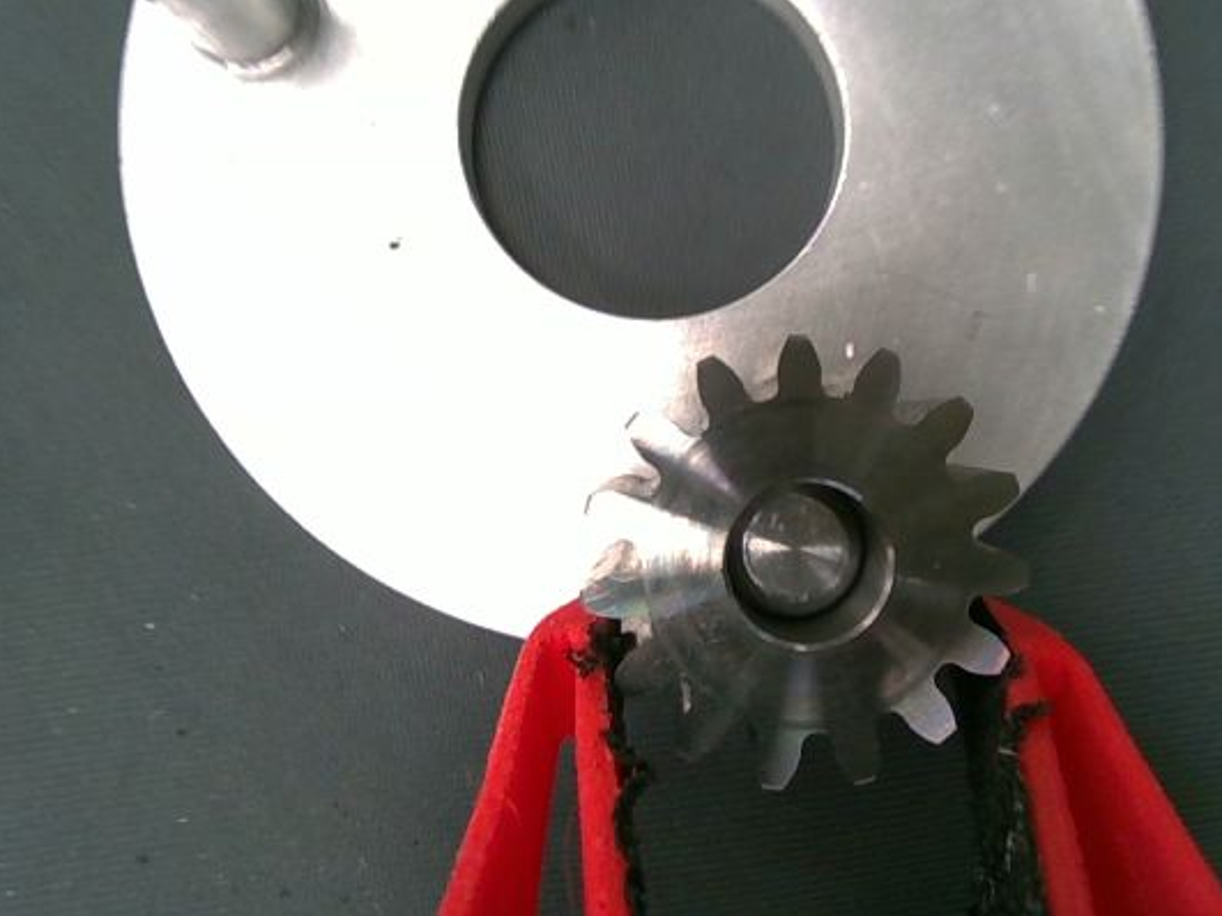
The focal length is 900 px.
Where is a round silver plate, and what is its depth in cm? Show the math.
Position in the image: (424, 403)
Edges: (134, 242), (1149, 242)
Size in the image = 1149 - 134 = 1015 px
Physical size: about 13.4 cm
Distance = focal length * physical size / size in the image = 900 * 13.4 / 1015 = 11.9 cm
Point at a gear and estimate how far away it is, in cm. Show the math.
Position in the image: (797, 565)
Edges: (681, 685), (967, 408)
Size in the image = sqrt((967 - 681)^2 + (685 - 408)^2) = 398 px
Physical size: about 3.9 cm
Distance = focal length * physical size / size in the image = 900 * 3.9 / 398 = 8.8 cm
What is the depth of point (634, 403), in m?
0.116
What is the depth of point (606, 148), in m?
0.123
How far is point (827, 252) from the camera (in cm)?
11.9
